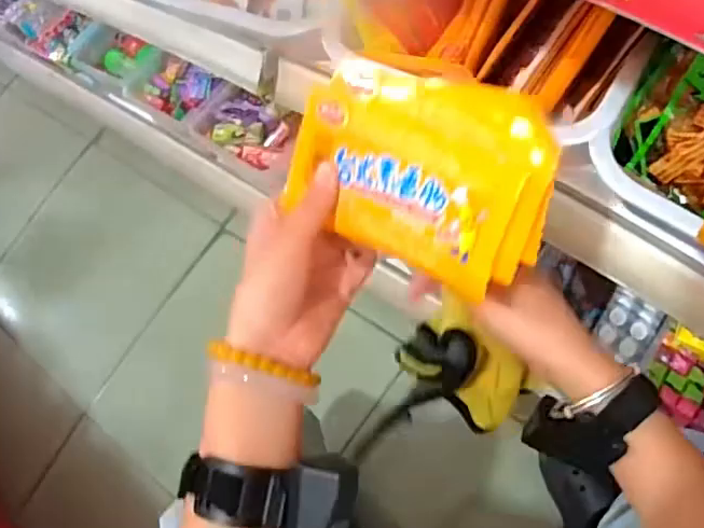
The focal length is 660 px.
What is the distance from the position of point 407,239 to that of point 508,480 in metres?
0.606

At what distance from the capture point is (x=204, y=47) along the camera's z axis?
2.214 feet

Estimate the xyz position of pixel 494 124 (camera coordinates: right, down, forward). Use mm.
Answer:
(67, -68, 307)

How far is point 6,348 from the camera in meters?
1.090

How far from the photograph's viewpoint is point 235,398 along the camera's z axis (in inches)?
13.76

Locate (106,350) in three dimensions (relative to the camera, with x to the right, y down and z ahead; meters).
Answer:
(-0.432, 0.144, 1.098)

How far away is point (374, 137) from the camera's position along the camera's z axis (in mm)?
346

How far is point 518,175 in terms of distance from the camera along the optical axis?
29.9 cm

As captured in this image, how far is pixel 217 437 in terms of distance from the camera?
0.353 meters

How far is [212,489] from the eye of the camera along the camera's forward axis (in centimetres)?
34.5

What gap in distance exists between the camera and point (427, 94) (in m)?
0.330

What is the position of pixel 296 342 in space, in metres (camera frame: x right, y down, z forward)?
(-0.031, 0.043, 0.361)

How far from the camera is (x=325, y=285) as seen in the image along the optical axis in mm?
391
